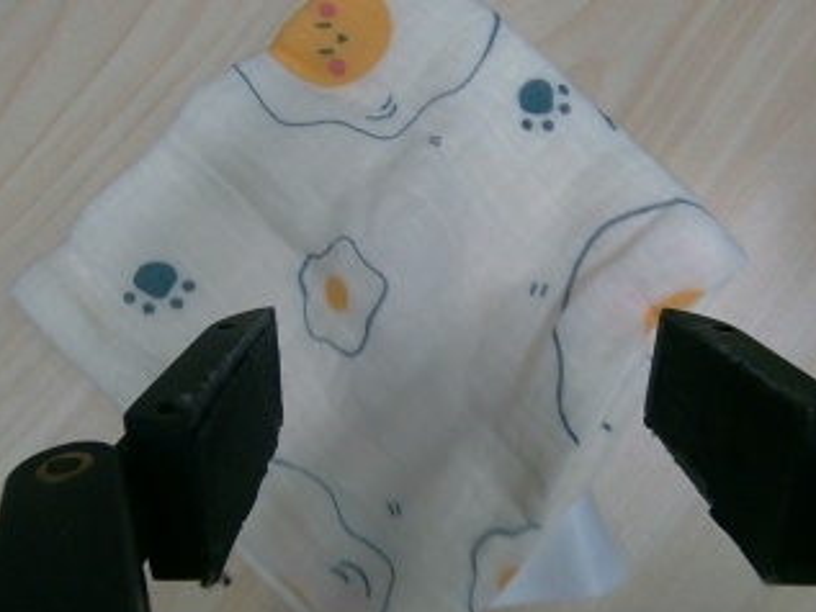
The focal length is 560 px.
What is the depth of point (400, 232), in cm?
14.5
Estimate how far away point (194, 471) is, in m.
0.068
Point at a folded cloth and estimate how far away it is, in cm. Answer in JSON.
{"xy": [387, 297], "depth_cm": 14.6}
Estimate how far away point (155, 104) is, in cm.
16.6
